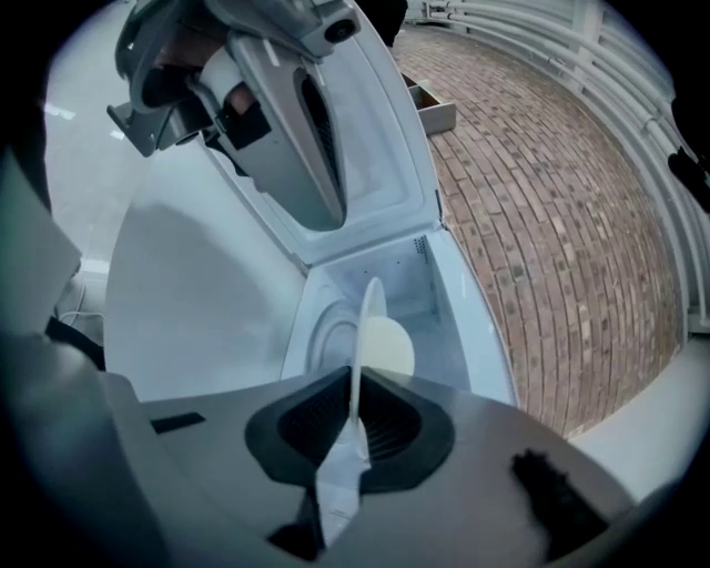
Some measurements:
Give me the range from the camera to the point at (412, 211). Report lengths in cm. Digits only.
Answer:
20.5
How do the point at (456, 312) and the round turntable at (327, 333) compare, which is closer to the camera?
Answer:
point at (456, 312)
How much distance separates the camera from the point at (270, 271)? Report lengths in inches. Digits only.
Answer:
9.2
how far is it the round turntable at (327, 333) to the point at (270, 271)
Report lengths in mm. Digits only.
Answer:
128
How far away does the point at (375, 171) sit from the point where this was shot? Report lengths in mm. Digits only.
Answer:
180
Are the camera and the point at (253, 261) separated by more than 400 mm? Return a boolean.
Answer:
False
